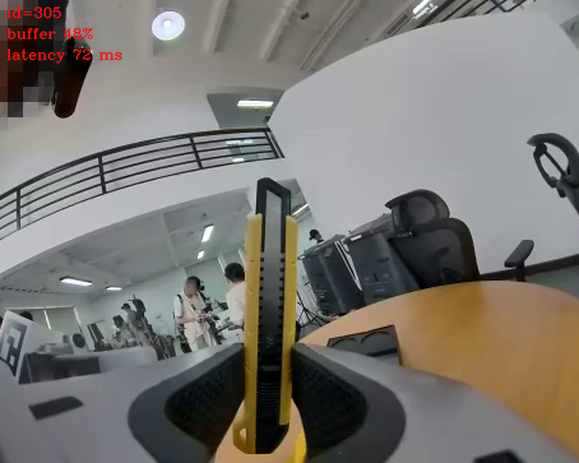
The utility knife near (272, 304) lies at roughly 0.10 m from the camera.
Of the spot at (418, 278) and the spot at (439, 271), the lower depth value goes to the spot at (439, 271).
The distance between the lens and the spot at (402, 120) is 1.91 m.
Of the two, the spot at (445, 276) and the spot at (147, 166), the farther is the spot at (147, 166).
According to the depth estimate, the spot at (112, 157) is 2.37 m from the camera.
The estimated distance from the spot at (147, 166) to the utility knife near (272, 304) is 3.63 m.
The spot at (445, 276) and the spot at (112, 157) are 4.25 m apart.
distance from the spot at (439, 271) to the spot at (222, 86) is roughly 5.18 m
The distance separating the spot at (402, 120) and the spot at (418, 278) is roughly 1.82 m.
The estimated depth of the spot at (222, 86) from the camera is 3.83 m.
